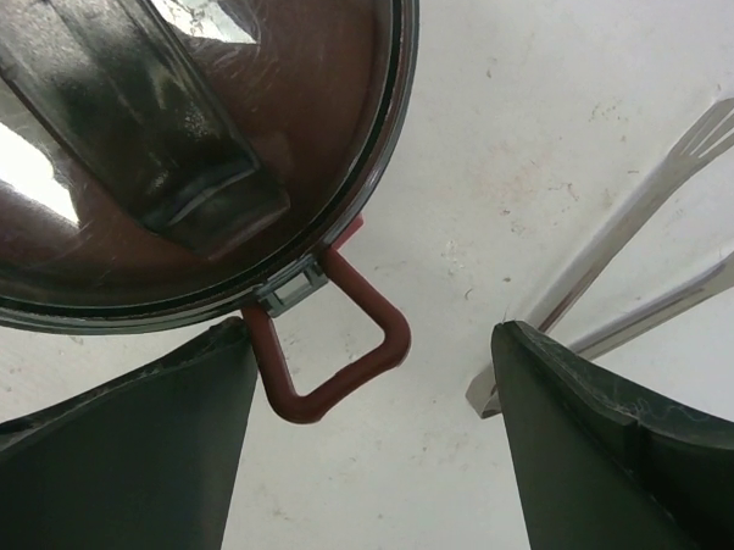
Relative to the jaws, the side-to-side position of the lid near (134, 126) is 0.039 meters left.
